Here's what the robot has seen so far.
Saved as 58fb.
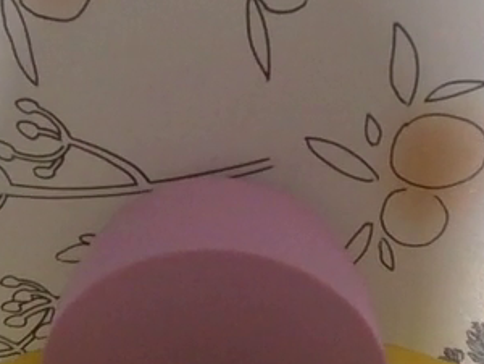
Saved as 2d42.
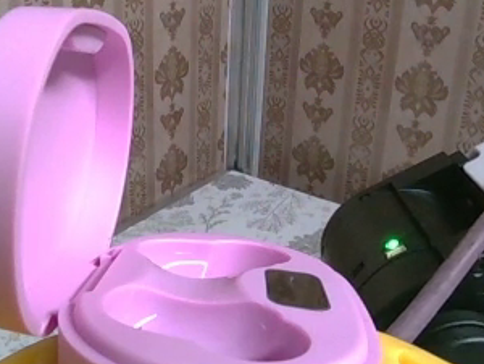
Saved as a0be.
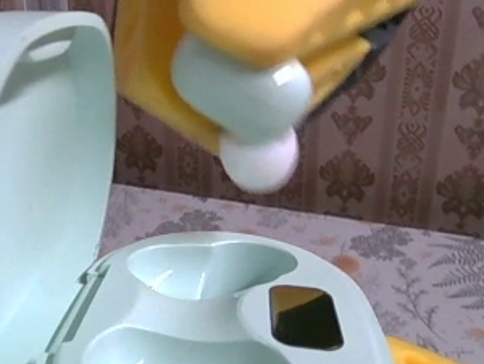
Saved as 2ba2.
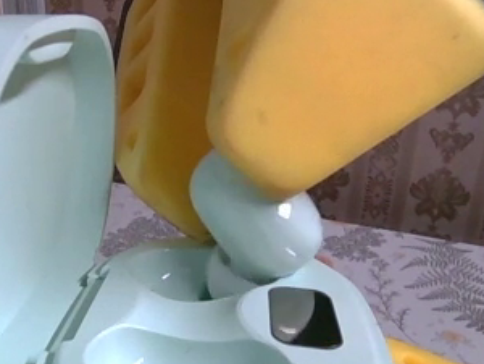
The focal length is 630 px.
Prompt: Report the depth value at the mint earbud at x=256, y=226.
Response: 86 millimetres

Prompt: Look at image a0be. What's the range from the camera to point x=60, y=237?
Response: 93 millimetres

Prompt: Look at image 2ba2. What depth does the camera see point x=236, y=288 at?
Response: 91 millimetres

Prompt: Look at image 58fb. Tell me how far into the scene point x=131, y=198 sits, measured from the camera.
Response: 88 millimetres

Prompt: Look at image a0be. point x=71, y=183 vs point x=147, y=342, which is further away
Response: point x=71, y=183

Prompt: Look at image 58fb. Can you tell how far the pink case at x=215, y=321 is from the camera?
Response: 65 millimetres

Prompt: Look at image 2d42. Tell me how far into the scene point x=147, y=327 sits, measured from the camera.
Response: 78 millimetres

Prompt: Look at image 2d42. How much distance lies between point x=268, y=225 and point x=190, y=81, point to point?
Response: 228 millimetres

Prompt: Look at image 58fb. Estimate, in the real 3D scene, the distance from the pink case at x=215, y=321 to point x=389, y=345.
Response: 33 millimetres

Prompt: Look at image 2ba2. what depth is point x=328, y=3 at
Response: 76 millimetres

